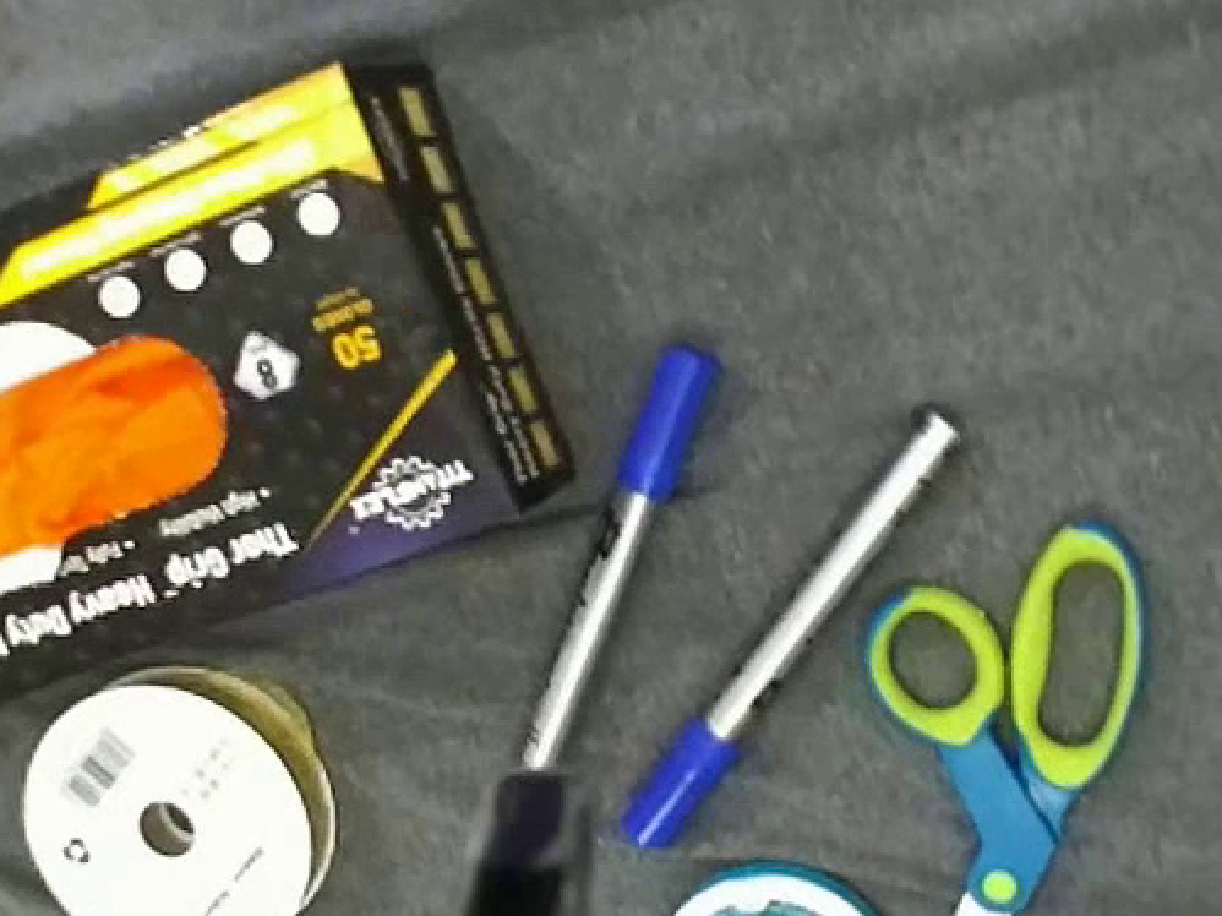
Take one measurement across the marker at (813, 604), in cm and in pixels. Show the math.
Real size ≈ 16.6 cm
Edge pixels: (635, 841), (952, 421)
Apparent size = √((952 − 635)² + (841 − 421)²) = 526 px
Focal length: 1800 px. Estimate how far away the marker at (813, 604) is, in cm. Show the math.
Depth = focal length × real size / apparent size = 1800 × 16.6 / 526 = 56.8 cm
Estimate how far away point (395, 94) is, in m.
0.508
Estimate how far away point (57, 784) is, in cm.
59.5
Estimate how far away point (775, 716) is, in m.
0.567
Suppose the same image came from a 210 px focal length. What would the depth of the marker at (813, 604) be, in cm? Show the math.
Depth = focal length × real size / apparent size = 210 × 16.6 / 526 = 6.6 cm
